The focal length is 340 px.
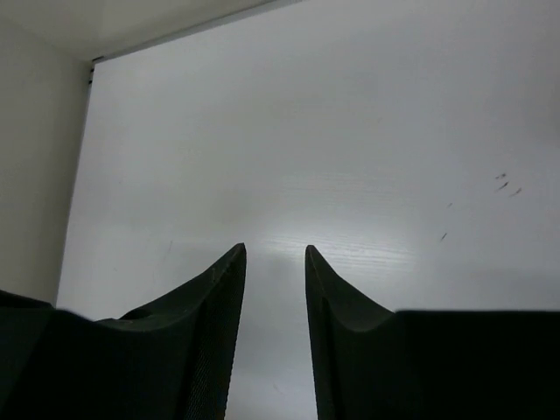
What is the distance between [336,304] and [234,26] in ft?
2.042

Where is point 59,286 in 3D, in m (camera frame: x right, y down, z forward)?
(-0.488, 0.169, 0.727)

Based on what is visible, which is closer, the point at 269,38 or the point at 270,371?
the point at 270,371

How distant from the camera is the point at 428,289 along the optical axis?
1.267 ft

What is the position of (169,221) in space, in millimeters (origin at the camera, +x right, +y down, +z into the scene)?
(-206, 25, 597)

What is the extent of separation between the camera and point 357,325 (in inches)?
2.66

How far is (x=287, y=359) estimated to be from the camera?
45.5cm

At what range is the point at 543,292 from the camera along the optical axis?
33.6 centimetres

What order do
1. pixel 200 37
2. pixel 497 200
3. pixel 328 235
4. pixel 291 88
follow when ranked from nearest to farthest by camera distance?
pixel 497 200, pixel 328 235, pixel 291 88, pixel 200 37

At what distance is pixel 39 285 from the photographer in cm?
74.3

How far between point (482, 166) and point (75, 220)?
2.517 feet

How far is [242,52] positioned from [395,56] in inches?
10.19

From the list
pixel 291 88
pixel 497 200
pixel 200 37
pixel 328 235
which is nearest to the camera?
pixel 497 200

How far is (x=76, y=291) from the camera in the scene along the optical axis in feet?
2.283

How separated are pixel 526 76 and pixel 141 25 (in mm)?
658

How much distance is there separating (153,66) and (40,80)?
28.1cm

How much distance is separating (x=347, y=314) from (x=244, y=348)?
0.455 metres

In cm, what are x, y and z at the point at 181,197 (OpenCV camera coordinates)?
(-18.3, -1.8, 59.1)

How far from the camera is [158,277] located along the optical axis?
0.589 m

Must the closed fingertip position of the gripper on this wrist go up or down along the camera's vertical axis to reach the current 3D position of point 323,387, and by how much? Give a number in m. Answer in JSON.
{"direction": "down", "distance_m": 0.026}

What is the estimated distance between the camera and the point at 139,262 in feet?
2.029

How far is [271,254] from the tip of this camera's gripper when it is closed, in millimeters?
344

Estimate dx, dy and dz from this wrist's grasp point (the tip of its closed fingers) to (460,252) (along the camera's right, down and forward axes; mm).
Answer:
(196, 30, 227)

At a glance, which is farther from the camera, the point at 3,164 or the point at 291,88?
the point at 3,164

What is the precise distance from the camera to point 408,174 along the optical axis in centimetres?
41.5

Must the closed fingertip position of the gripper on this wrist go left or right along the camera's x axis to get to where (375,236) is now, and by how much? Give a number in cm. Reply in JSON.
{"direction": "right", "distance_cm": 11.4}

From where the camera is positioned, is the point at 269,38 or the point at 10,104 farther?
the point at 10,104
